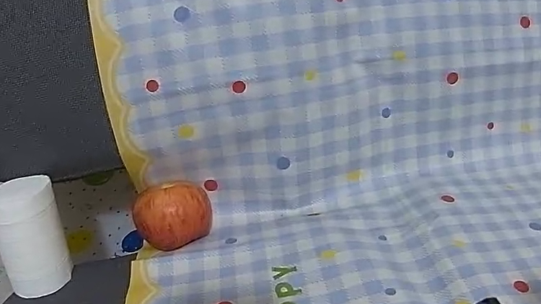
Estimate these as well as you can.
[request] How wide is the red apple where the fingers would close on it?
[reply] Edge to edge, the red apple spans 80 mm.
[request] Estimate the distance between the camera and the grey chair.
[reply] The grey chair has a depth from the camera of 356 mm.
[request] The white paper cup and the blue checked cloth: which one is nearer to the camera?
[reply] Between the blue checked cloth and the white paper cup, the nearer to the camera turns out to be the white paper cup.
